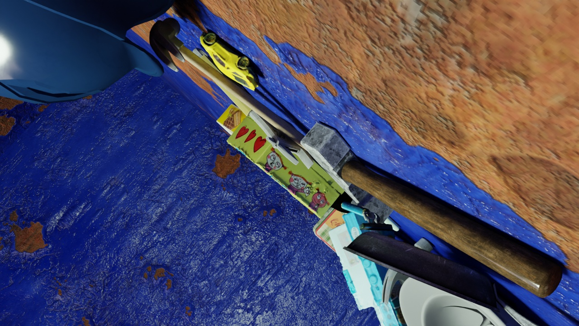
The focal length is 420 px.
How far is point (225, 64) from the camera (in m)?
0.530
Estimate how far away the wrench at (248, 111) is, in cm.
65.4
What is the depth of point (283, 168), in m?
0.745
